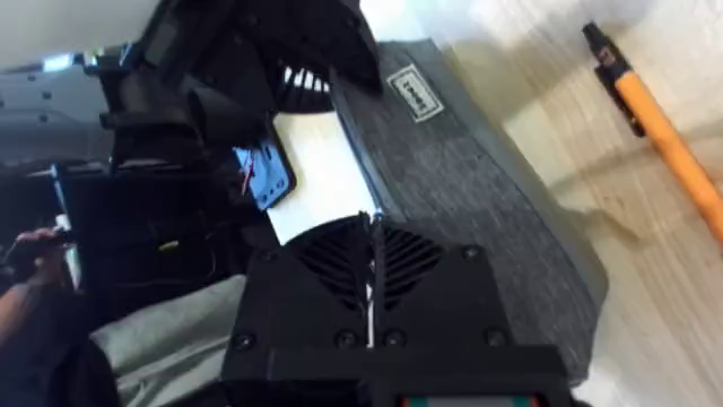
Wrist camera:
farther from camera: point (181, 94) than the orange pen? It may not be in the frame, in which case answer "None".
yes
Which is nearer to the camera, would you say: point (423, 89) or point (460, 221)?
point (460, 221)
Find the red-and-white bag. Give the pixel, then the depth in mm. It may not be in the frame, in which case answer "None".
None
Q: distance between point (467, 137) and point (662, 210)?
110 mm
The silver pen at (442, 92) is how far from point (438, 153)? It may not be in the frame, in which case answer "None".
None
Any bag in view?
yes
